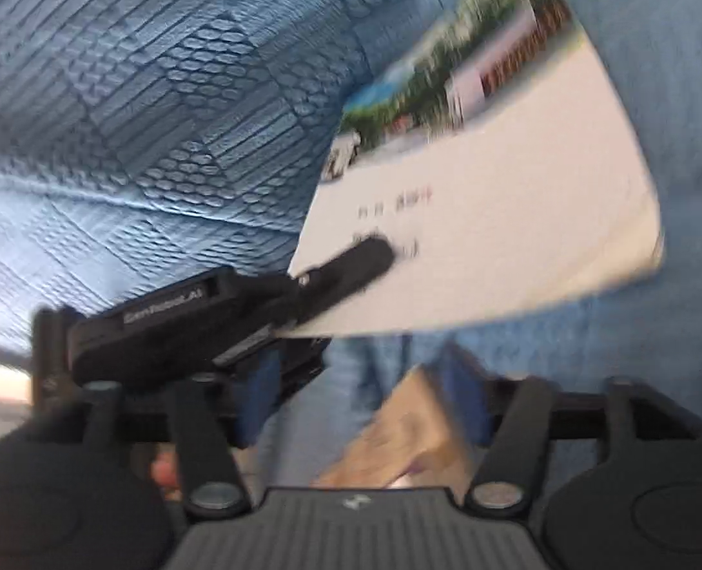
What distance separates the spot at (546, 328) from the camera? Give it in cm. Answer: 19.4 centimetres
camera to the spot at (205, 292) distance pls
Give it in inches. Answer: 7.0 inches
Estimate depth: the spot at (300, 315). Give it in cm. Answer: 20.2 centimetres
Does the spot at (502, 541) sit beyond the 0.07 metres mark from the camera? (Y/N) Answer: N
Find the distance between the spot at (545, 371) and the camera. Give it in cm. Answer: 19.2 centimetres
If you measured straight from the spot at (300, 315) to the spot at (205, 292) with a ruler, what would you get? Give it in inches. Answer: 1.7 inches
